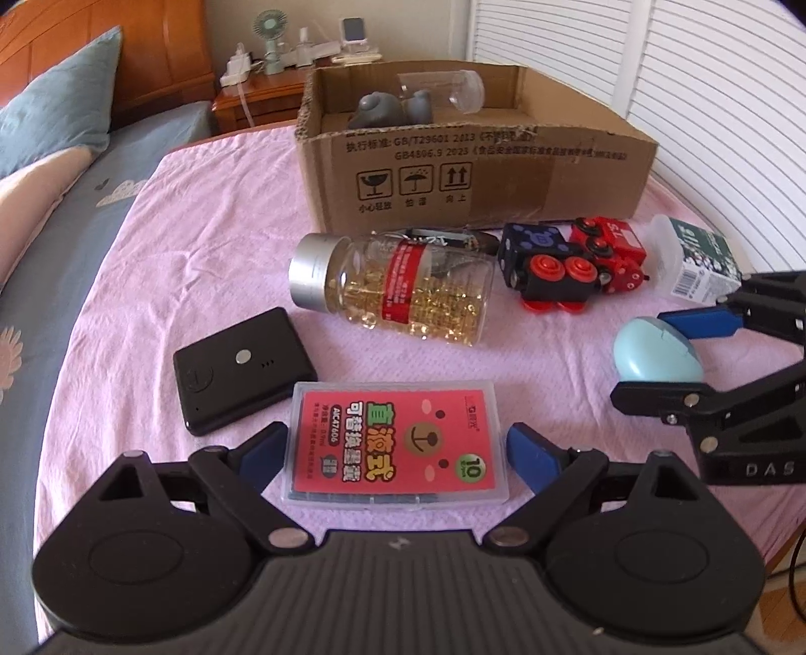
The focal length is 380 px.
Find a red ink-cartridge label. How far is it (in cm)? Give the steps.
Position in the image: (397, 444)
Edges: (295, 443), (494, 441)
Size in the image = √((494 - 295)² + (443 - 441)²) = 199 px
True size ≈ 8.0 cm
Depth = focal length · true size / size in the image = 380 · 8.0 / 199 = 15.3 cm
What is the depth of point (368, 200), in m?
0.208
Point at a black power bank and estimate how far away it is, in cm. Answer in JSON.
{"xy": [242, 370], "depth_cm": 16.6}
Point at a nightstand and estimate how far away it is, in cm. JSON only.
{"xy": [251, 101], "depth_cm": 70.7}
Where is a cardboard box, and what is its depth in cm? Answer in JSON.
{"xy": [483, 167], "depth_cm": 20.3}
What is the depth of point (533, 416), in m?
0.161
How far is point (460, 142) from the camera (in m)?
0.187
